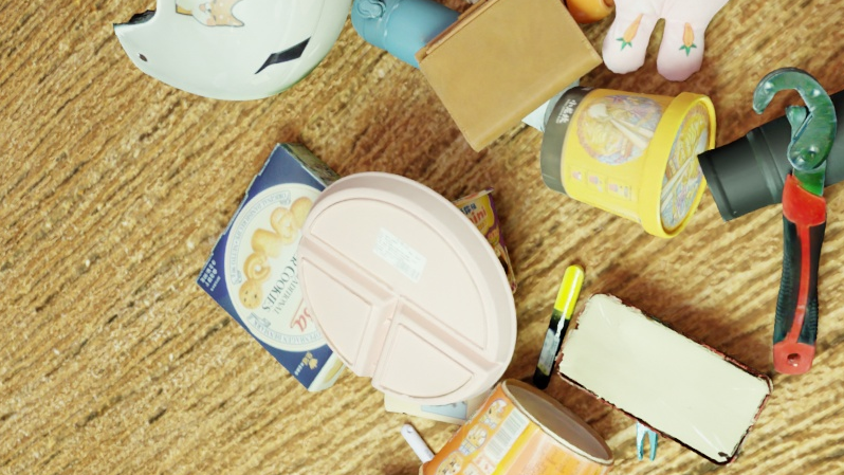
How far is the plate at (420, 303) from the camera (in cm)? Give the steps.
Edges: (409, 178), (409, 400)
Actual size across the view ≈ 19.6 cm
Size in pixels = 400 - 178 = 222 px
Focal length ≈ 970 px
Depth = focal length × actual size / size in pixels = 970 × 19.6 / 222 = 85.6 cm
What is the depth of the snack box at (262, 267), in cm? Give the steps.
Edges: (299, 144), (308, 391)
Actual size across the view ≈ 24.9 cm
Size in pixels = √((308 - 299)² + (391 - 144)²) = 247 px
Depth = focal length × actual size / size in pixels = 970 × 24.9 / 247 = 97.8 cm
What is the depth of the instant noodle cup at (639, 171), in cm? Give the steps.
Edges: (541, 145), (714, 145)
Actual size across the view ≈ 14.5 cm
Size in pixels = 714 - 541 = 173 px
Depth = focal length × actual size / size in pixels = 970 × 14.5 / 173 = 81.3 cm
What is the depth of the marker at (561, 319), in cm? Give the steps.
Edges: (578, 265), (537, 387)
Actual size across the view ≈ 11.9 cm
Size in pixels = √((578 - 537)² + (387 - 265)²) = 129 px
Depth = focal length × actual size / size in pixels = 970 × 11.9 / 129 = 89.5 cm
